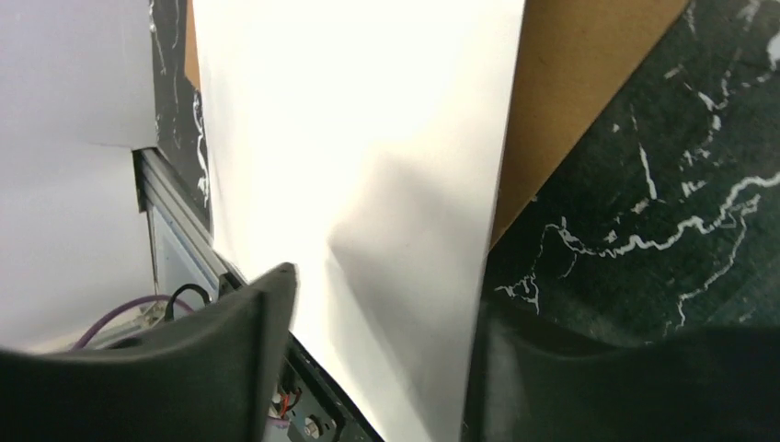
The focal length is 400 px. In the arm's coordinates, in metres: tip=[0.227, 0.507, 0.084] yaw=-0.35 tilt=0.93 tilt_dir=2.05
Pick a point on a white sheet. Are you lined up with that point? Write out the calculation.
White sheet: pixel (356, 87)
Going straight down, the gripper lands at: (462, 234)
Error right in the image ≈ -0.038 m
Error up in the image ≈ 0.067 m
Image right, in the arm's axes = (cos(yaw), sin(yaw)) = (cos(-0.35), sin(-0.35)) = (0.939, -0.343)
Image up, in the arm's axes = (-sin(yaw), cos(yaw)) = (0.343, 0.939)
Move = error right · image right + error up · image up = -0.038 · (0.939, -0.343) + 0.067 · (0.343, 0.939) = (-0.013, 0.076) m
Goal = tip + move = (0.227, 0.507) + (-0.013, 0.076) = (0.214, 0.583) m
Distance to move = √((-0.013)² + 0.076²) = 0.077 m
Lined up (within 0.02 m)? 0.077 ≥ 0.02, so no
